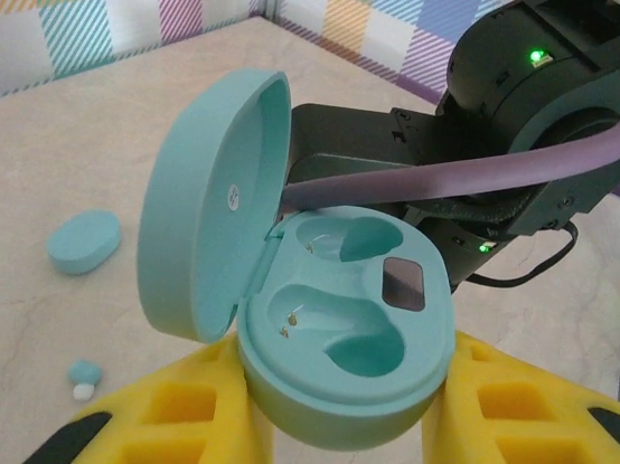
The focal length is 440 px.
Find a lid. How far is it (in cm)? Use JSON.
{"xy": [187, 204], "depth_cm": 6.9}
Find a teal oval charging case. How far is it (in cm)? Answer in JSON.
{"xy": [336, 291], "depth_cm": 8.5}
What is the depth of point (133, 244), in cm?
39.5
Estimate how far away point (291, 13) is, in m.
0.87
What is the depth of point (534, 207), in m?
0.17
